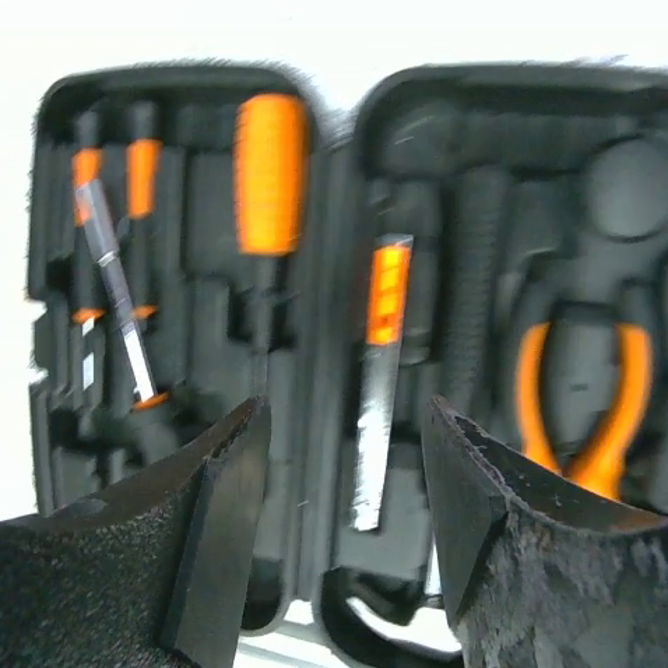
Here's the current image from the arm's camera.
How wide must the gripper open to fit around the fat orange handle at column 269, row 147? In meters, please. I'd put it at 0.03 meters.
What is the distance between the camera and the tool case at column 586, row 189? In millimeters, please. That's 200 millimeters.
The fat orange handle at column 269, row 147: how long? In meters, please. 0.06 meters or so.
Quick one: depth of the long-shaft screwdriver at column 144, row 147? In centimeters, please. That's 24 centimeters.
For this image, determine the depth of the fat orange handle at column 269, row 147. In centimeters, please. It's 22 centimeters away.
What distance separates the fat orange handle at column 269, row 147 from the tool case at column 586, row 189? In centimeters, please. Best guess: 12 centimeters.
